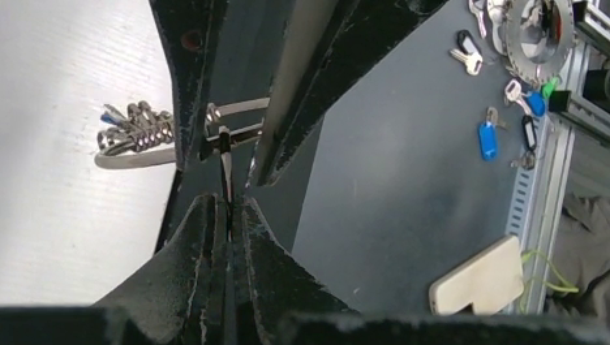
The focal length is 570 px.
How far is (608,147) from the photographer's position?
89.9 cm

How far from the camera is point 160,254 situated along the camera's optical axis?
0.329ft

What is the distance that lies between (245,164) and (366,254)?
0.581 ft

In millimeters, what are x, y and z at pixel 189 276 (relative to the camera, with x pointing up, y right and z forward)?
(-16, -19, 89)

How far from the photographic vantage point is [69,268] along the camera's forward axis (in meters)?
0.391

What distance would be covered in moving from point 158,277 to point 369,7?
59mm

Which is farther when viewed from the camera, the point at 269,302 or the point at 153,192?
the point at 153,192

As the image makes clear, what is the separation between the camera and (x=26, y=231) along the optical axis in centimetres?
36.9

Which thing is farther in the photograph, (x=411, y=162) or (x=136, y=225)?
(x=411, y=162)

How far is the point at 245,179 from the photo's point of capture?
479 millimetres

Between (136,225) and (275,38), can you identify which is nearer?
(136,225)

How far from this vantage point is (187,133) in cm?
13.7

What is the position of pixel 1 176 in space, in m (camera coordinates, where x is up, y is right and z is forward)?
(-0.003, -0.202, 0.355)

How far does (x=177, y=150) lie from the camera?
0.144m

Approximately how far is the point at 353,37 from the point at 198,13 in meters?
0.030

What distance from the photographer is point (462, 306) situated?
67.7 centimetres

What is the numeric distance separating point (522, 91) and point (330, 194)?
32.9 cm
